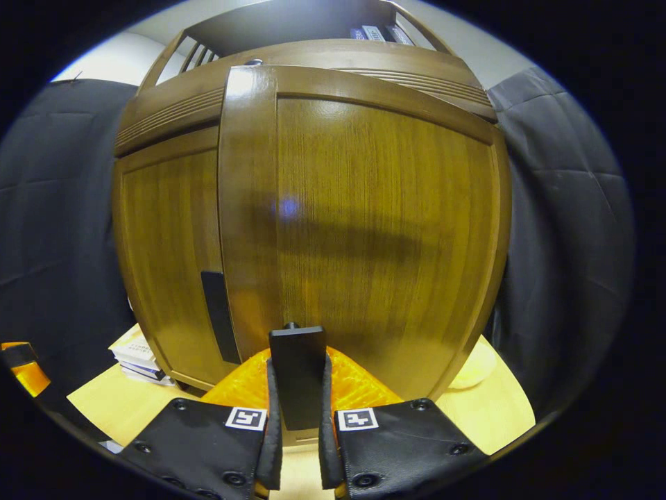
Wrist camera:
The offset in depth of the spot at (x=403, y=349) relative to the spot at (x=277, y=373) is 51 mm.
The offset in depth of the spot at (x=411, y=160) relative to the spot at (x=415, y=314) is -27 mm.
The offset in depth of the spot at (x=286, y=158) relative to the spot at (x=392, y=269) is -20 mm.
